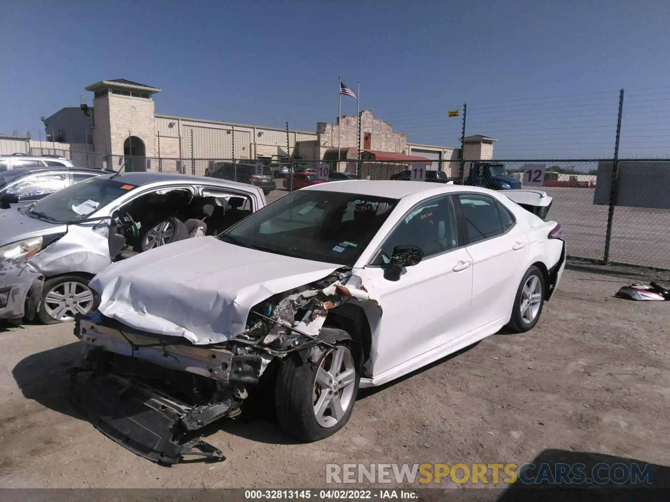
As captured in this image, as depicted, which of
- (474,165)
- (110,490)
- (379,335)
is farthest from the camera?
(474,165)

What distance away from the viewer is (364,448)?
326 cm

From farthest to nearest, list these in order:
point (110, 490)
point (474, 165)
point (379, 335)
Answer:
point (474, 165)
point (379, 335)
point (110, 490)

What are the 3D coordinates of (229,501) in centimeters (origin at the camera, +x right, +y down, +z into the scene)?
(-58, 137, 271)

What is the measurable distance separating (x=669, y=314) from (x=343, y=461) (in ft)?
16.9

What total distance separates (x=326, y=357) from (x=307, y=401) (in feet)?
1.12

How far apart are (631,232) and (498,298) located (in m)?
12.8

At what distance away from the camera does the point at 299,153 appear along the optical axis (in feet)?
177

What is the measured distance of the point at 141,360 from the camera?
319 centimetres

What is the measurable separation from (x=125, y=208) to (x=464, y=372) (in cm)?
431

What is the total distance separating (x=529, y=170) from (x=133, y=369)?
8.47 meters

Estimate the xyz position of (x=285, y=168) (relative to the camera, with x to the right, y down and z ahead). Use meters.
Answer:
(-2.93, -4.89, 29.36)

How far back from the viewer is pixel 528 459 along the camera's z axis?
320cm

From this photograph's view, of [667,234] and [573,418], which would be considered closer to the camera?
[573,418]

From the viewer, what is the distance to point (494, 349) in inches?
198

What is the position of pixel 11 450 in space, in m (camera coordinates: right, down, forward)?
(-2.02, 1.24, 3.09)

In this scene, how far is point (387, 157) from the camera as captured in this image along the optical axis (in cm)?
4641

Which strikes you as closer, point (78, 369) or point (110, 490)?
point (110, 490)

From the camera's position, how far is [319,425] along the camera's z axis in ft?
10.6

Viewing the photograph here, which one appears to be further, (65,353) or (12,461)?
(65,353)

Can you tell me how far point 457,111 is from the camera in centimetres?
1063

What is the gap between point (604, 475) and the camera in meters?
3.05

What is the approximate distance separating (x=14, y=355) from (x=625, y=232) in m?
15.7
